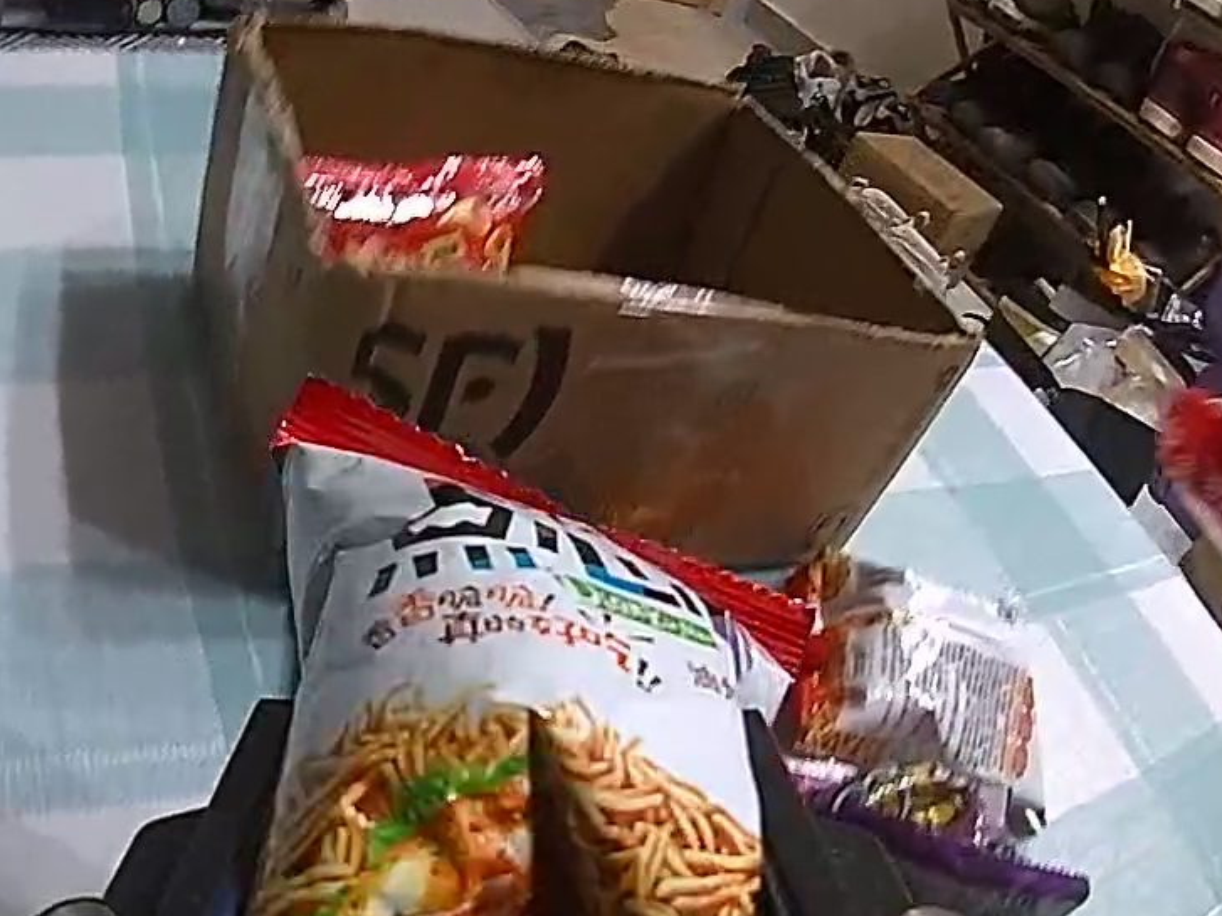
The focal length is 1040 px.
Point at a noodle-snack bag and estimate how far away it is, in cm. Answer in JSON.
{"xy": [513, 779], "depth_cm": 8.8}
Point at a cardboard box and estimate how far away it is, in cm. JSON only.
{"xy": [952, 210], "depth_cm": 150.0}
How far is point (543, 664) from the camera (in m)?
0.096
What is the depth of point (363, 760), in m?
0.089
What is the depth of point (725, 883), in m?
0.082
